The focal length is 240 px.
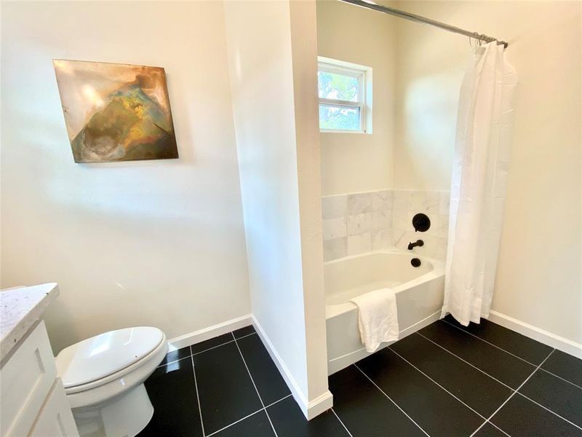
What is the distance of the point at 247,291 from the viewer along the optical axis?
1.98 meters

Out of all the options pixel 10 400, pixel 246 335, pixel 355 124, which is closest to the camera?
pixel 10 400

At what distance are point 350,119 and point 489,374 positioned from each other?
208 cm

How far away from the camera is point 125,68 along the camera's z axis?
4.53 ft

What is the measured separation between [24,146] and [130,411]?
1.47 metres

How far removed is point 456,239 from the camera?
1.72 m

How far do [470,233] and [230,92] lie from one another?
6.20ft

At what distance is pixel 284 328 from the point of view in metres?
1.38

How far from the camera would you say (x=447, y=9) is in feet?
5.98

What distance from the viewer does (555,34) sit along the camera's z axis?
138 cm

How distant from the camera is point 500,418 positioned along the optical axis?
3.85 ft

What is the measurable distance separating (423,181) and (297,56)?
1738 millimetres

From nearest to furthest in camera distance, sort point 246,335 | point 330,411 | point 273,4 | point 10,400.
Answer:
point 10,400
point 273,4
point 330,411
point 246,335

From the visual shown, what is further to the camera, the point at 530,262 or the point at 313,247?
the point at 530,262

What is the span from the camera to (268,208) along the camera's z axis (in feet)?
4.48

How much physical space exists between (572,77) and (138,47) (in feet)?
8.05

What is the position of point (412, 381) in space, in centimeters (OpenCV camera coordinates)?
(71, 95, 142)

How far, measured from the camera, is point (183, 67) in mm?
1524

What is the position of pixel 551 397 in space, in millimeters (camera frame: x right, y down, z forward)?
(1350, 924, 1259)

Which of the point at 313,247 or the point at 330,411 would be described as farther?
the point at 330,411

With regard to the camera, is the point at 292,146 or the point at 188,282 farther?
the point at 188,282

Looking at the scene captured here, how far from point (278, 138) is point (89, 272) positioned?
55.6 inches

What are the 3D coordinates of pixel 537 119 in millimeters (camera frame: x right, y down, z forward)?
(1514, -610, 1495)
